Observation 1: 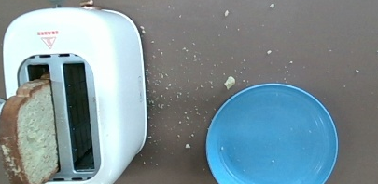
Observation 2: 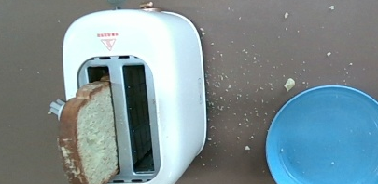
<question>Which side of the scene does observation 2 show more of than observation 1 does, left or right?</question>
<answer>Left.</answer>
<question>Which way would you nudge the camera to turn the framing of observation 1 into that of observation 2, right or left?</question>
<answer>Left.</answer>
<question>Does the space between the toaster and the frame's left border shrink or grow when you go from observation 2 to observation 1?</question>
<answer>Shrink.</answer>
